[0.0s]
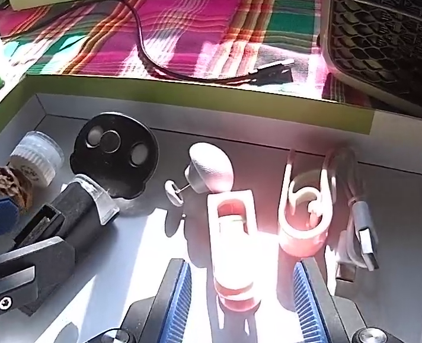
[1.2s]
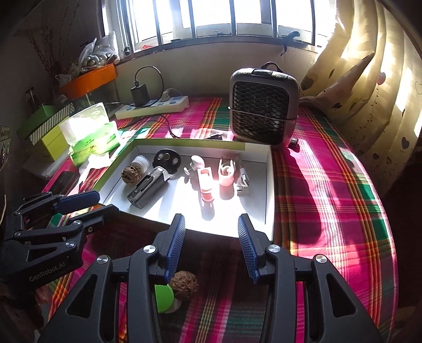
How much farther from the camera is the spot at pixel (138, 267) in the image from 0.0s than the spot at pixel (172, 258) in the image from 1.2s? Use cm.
7.4 cm

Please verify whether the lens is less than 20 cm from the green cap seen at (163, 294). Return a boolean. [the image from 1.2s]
true

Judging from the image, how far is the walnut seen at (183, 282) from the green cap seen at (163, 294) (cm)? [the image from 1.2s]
2.2 cm

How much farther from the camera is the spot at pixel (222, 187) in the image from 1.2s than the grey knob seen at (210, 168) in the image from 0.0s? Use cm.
7.0 cm

